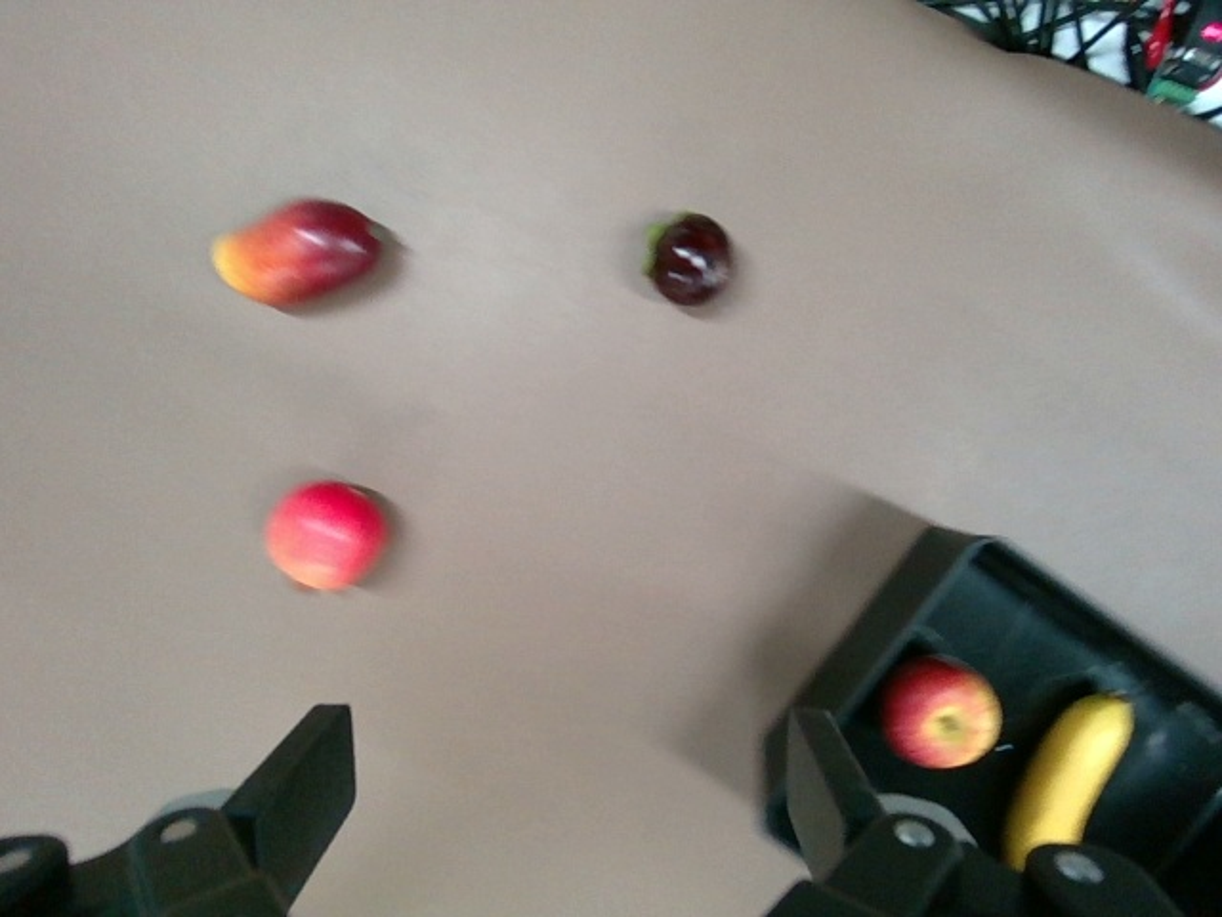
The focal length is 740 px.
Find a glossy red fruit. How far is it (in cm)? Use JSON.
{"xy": [329, 530], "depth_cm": 52.0}
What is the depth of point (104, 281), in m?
0.583
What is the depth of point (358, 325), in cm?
56.9
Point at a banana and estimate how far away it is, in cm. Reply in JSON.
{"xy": [1079, 753], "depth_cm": 51.9}
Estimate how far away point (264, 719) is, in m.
0.610
